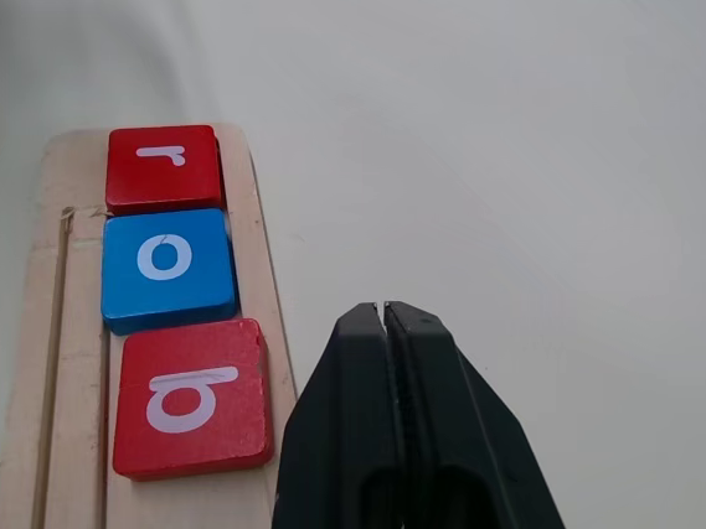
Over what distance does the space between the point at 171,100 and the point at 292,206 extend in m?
0.067

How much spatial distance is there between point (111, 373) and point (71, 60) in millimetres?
135

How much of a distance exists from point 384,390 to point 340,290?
0.236ft

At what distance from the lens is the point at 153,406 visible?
0.098m

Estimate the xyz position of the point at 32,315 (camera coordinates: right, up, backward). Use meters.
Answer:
(-0.078, -0.012, -0.116)

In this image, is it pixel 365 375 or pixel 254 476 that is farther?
pixel 254 476

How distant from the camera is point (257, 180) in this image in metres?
0.158

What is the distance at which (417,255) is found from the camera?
15.3cm

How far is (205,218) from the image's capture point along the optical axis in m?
0.130

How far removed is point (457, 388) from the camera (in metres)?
0.069

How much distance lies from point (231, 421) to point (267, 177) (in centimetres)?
8.7

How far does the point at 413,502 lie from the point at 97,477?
69 millimetres

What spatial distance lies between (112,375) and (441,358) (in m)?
0.078

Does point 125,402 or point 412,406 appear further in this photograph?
point 125,402

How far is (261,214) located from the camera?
145 mm

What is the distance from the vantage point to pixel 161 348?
0.348ft

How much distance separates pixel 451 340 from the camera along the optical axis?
0.080m

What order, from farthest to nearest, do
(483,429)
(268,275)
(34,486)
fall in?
1. (268,275)
2. (34,486)
3. (483,429)

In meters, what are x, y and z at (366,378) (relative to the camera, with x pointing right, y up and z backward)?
(0.002, -0.016, -0.071)

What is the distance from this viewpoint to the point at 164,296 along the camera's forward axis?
0.373 feet

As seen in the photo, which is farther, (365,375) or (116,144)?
(116,144)

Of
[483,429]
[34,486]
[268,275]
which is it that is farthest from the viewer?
[268,275]

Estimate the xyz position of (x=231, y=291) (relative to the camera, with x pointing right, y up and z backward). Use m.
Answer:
(-0.030, -0.007, -0.118)
